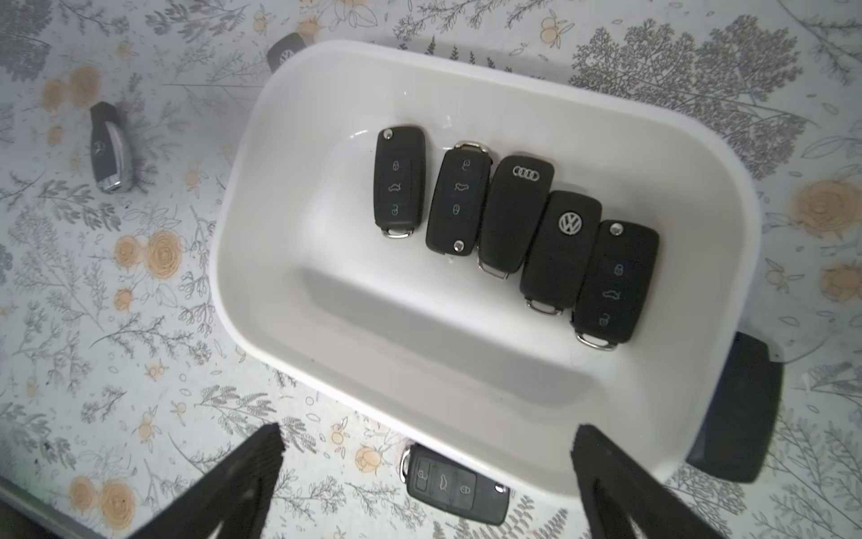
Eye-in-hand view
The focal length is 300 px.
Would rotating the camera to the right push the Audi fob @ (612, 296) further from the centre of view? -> No
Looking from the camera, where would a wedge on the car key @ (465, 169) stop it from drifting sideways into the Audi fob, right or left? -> Right
